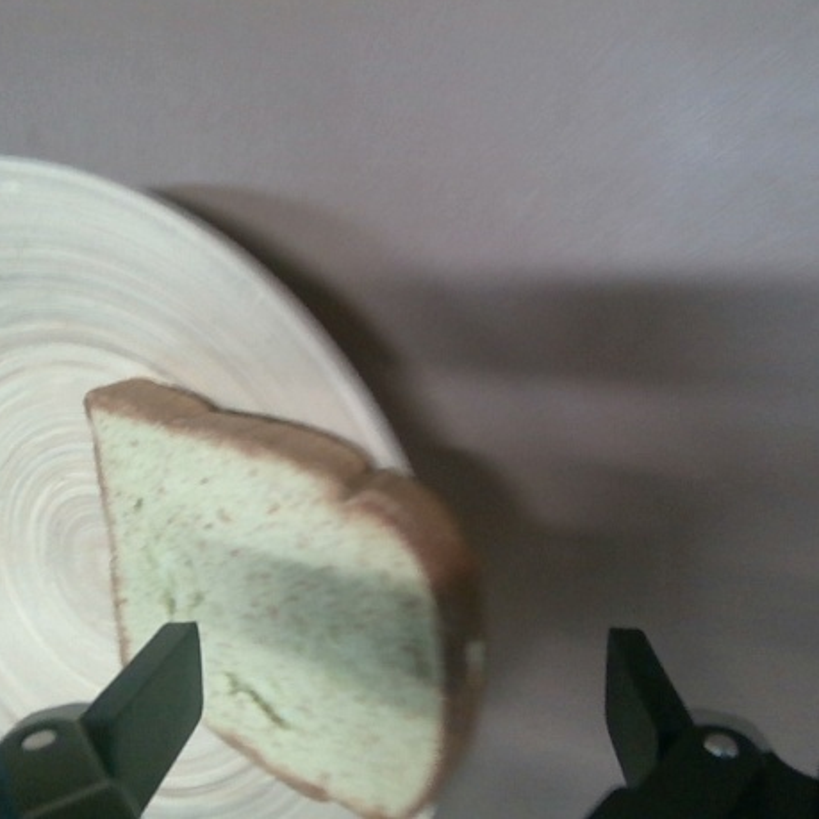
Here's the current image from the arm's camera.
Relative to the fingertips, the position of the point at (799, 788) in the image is lower.
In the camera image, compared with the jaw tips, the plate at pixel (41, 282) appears higher.
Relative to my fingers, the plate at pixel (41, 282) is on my left.
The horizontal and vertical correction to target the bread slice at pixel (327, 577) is 23 millimetres to the left and 9 millimetres up.
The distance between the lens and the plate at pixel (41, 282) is 217 millimetres.
